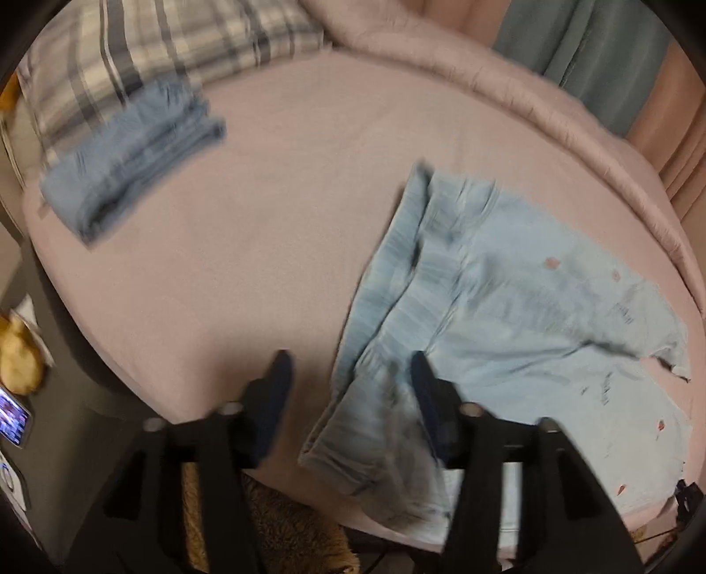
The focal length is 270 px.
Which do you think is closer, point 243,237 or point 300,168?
point 243,237

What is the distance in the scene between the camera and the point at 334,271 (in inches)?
8.01

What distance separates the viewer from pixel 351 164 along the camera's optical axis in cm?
27.2

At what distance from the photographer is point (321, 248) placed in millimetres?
213

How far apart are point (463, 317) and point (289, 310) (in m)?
0.121

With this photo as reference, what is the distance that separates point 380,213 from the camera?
240 mm

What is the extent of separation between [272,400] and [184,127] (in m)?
0.331

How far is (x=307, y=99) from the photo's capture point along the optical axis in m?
0.345

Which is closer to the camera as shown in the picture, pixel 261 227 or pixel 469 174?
pixel 261 227

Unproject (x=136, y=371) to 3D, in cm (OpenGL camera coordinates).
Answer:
(-15.8, -5.9, -14.7)

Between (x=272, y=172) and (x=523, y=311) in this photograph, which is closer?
(x=523, y=311)

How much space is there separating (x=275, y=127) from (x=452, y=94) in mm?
428

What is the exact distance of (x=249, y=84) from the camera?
367mm

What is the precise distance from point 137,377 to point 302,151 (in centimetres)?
27.4

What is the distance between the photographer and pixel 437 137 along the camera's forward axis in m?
0.330

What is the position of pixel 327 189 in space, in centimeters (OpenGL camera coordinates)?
(-2.3, 9.8, -24.8)

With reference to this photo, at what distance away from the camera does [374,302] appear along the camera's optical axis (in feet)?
0.585
